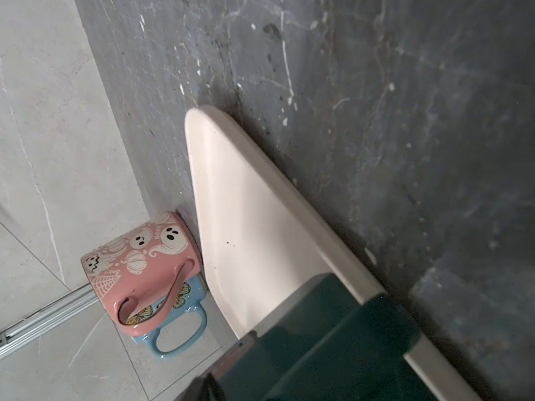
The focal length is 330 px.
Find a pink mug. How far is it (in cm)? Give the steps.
Position in the image: (140, 268)
Edge pixels: (126, 233), (169, 312)
Size in pixels = sqrt((169 - 126)^2 + (312 - 233)^2) = 90 px
Real size ≈ 10.2 cm
Distance = focal length * real size / size in pixels = 330 * 10.2 / 90 = 37.4 cm
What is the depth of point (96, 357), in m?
0.759
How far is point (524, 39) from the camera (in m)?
0.061
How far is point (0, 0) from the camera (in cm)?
36.4
